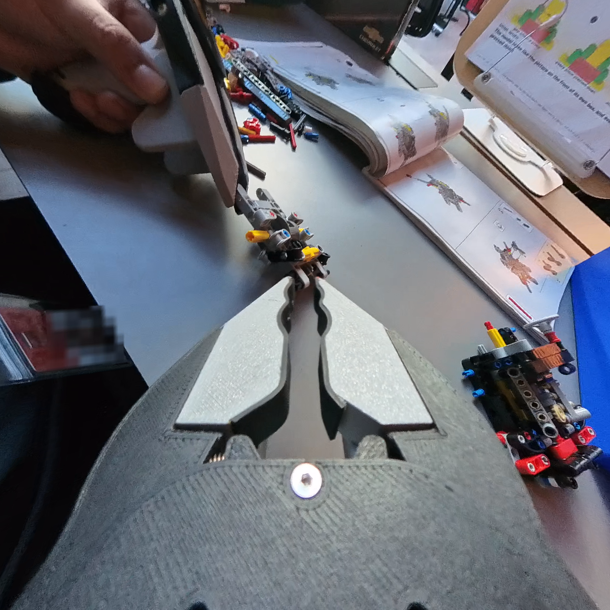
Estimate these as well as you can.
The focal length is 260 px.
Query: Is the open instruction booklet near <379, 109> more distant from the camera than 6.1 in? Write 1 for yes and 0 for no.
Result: 1
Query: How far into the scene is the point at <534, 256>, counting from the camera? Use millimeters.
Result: 335
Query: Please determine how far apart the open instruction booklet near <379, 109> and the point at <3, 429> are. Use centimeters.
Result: 41.8
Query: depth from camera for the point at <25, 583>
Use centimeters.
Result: 14.0
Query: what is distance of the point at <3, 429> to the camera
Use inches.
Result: 5.6
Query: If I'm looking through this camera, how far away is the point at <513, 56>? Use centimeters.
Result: 36.6
